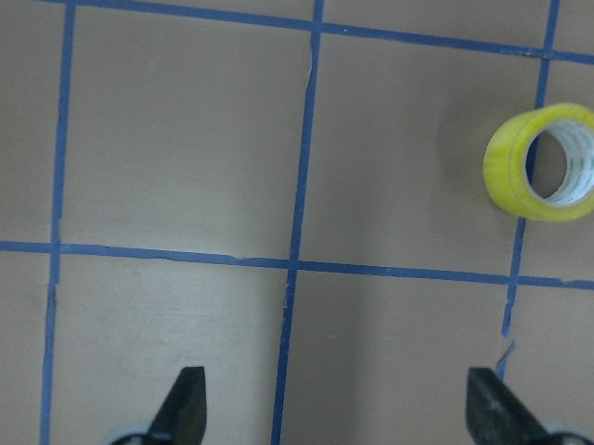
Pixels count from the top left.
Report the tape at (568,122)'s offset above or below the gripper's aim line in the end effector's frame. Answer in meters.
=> up by 0.126 meters
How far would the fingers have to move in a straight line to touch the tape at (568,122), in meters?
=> 0.388 meters
